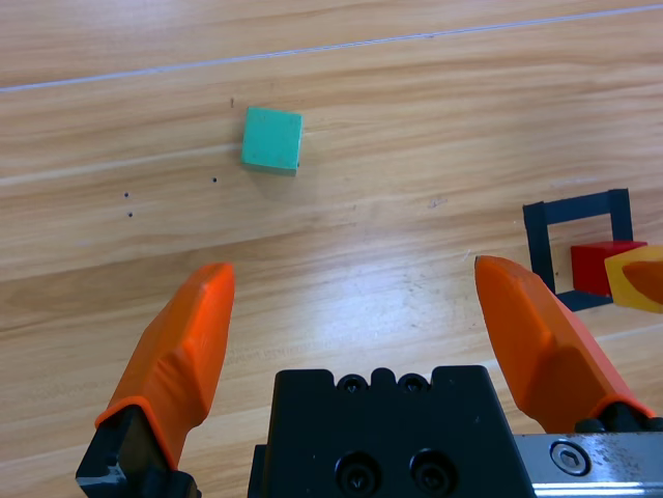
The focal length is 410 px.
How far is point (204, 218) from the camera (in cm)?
32.8
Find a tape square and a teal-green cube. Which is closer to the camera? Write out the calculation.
Tape square: pixel (546, 220), depth ≈ 35.9 cm
Teal-green cube: pixel (272, 139), depth ≈ 29.0 cm
Depths: 29.0 < 35.9
Answer: teal-green cube
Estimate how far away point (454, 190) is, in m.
0.349
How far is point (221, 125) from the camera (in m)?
0.325
